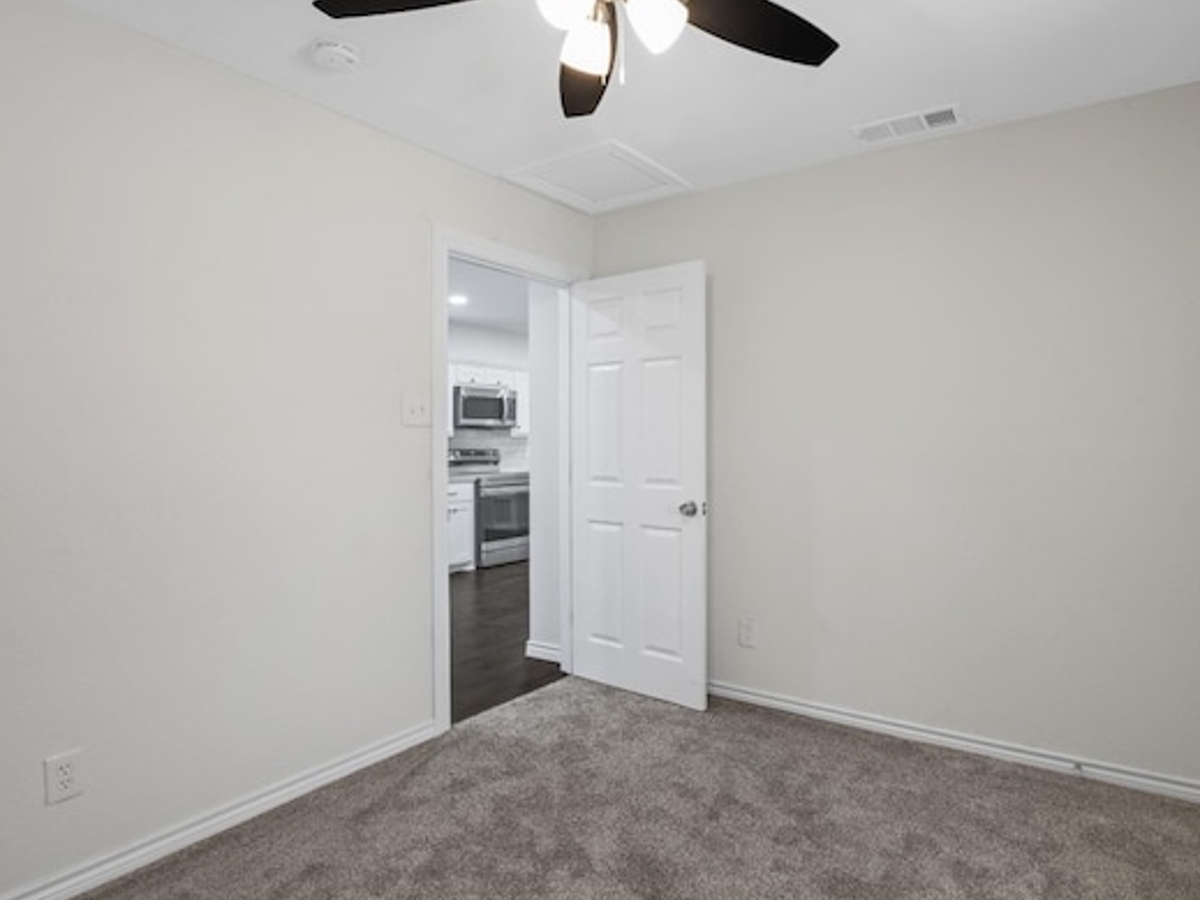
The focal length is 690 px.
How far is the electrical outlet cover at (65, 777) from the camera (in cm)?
191.5
